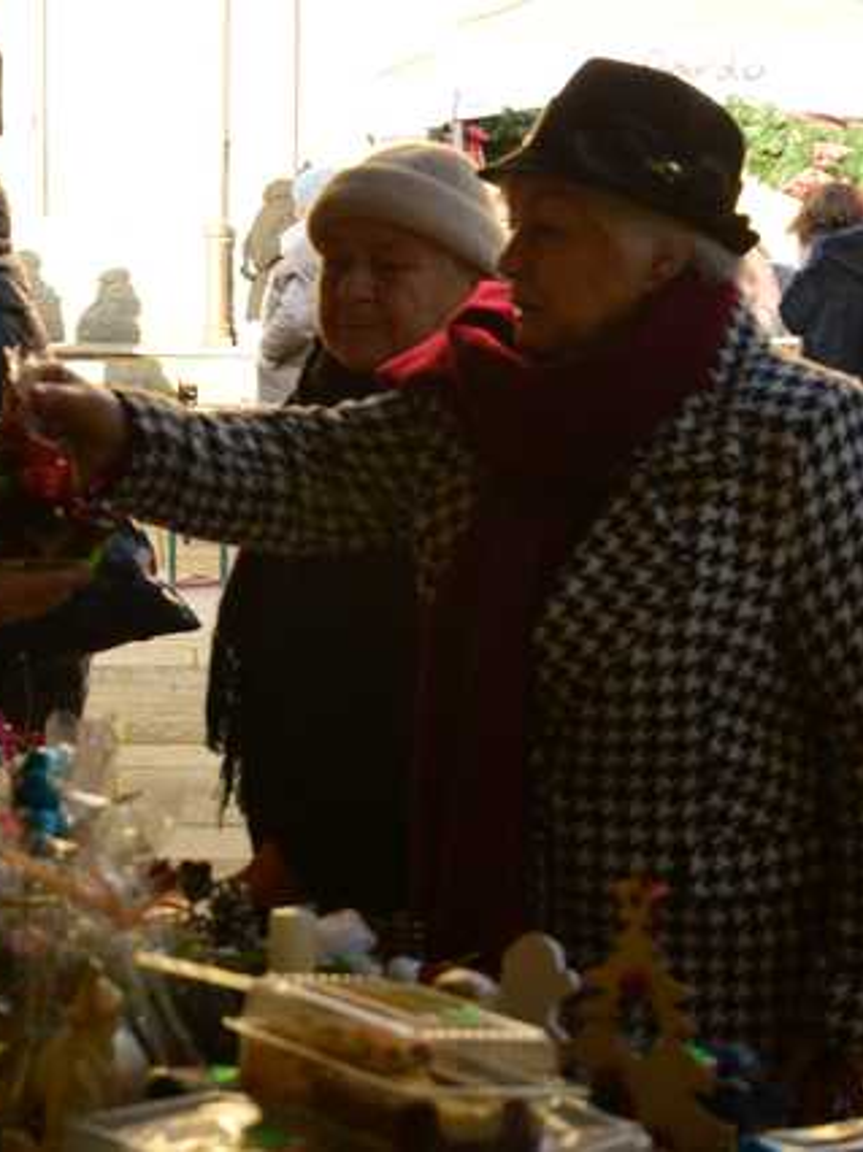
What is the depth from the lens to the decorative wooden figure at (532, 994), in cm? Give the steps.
Edges: (550, 937), (528, 1023)
Actual size across the view: about 7.4 cm
Size in the image = sqrt((550 - 528)^2 + (1023 - 937)^2) = 89 px
Focal length: about 2690 px
Distance from the camera = focal length * actual size / size in the image = 2690 * 7.4 / 89 = 223.7 cm
